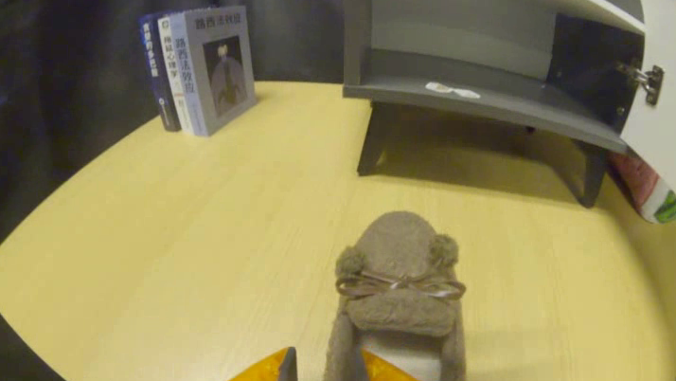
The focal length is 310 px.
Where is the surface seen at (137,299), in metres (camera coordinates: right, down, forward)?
(-0.190, 0.110, 0.231)

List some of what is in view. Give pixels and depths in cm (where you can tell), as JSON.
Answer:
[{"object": "brown fuzzy shoe", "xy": [397, 295]}, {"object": "grey shoe cabinet", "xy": [477, 39], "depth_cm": 44.9}, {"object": "small white scrap", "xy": [446, 89], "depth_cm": 30.4}, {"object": "wooden table", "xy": [174, 257], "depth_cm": 27.5}]

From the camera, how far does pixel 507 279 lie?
0.245 m

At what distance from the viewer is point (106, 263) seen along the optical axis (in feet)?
0.870

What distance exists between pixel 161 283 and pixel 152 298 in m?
0.019

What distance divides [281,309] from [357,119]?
1.253ft

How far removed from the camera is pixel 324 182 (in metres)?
0.364

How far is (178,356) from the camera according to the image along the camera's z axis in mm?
187

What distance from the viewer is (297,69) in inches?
29.41

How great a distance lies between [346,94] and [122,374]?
0.365 m

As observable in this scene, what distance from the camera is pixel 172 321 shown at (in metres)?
0.215

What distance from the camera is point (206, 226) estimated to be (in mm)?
309

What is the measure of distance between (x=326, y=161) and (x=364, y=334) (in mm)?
287

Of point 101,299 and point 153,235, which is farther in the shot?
point 153,235

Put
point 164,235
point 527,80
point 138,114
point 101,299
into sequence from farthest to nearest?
point 138,114
point 527,80
point 164,235
point 101,299

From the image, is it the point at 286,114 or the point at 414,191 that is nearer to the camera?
the point at 414,191

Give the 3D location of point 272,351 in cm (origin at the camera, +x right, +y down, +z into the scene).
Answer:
(-5.0, 13.6, 19.9)

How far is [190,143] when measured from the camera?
0.464 meters
